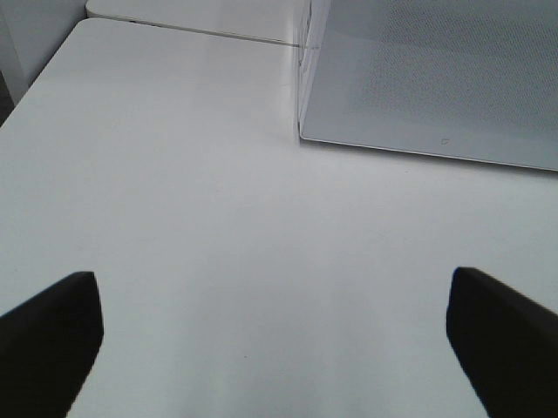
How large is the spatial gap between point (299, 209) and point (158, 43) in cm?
35.7

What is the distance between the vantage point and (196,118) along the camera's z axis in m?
0.529

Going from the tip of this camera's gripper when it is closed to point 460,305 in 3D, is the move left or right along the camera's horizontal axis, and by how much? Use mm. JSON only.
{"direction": "right", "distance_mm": 49}

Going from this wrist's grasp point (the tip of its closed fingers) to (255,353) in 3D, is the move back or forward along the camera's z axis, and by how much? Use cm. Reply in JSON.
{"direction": "forward", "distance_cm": 22.3}

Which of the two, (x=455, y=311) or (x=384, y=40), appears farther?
(x=384, y=40)

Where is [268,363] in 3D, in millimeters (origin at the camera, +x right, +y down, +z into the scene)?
(-7, 136, 340)

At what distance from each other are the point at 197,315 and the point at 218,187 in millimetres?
146

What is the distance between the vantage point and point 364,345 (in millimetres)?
358

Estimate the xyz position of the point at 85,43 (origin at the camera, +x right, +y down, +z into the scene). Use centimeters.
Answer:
(-27.3, -20.9, 61.6)

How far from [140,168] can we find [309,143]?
0.195 metres

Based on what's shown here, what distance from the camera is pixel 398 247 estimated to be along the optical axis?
16.64 inches

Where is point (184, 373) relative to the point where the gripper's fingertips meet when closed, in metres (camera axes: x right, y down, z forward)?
(-0.070, 0.107, 0.207)

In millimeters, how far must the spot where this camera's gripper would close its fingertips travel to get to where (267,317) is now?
257

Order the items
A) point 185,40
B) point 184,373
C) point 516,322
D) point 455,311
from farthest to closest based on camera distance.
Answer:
point 185,40, point 184,373, point 455,311, point 516,322

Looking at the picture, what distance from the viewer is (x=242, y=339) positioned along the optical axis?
350mm

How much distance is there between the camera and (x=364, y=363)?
1.141 feet

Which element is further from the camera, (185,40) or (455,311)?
(185,40)

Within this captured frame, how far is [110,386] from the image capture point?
317mm

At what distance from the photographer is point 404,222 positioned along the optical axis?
0.448 metres

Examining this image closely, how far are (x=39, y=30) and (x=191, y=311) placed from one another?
442mm

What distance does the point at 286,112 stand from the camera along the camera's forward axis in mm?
555

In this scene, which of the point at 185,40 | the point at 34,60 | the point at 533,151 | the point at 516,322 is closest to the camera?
the point at 516,322

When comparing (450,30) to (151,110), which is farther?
(151,110)

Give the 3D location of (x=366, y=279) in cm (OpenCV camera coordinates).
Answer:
(8.2, 8.2, 39.8)

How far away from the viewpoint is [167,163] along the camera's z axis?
1.560 ft

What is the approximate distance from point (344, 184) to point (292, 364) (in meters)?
0.207

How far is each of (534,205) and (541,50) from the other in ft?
0.558
